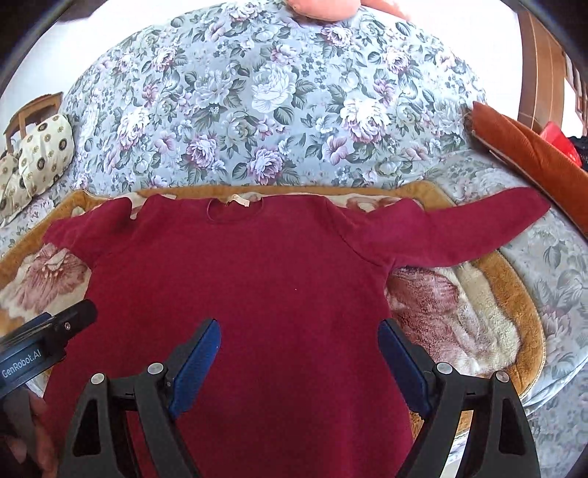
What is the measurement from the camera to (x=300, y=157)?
0.460 metres

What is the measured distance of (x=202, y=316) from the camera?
0.658 feet

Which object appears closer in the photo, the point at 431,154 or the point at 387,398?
the point at 387,398

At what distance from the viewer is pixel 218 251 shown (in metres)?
0.273

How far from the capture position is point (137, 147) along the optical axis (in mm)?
429

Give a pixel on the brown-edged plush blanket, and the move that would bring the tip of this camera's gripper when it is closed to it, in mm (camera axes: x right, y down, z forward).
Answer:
(460, 311), offset (189, 23, 78)

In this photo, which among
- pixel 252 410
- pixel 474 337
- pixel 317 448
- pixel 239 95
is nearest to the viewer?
pixel 317 448

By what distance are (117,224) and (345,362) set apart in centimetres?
37.8

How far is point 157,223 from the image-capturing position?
31.0 cm

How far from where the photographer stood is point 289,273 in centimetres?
24.7

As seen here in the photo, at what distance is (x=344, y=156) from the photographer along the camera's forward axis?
17.92 inches

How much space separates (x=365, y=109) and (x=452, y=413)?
565mm

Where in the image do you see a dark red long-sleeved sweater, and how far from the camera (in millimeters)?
(239, 287), 229 millimeters

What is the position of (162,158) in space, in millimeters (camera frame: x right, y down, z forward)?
(-327, -252, 446)

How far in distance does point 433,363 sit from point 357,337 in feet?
0.394

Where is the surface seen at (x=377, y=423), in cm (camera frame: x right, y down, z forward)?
(6.2, 12.3, 13.1)

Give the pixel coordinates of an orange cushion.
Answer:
(533, 153)

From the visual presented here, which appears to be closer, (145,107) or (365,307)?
(365,307)

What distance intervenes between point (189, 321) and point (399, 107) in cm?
59.9

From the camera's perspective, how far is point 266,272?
0.809ft
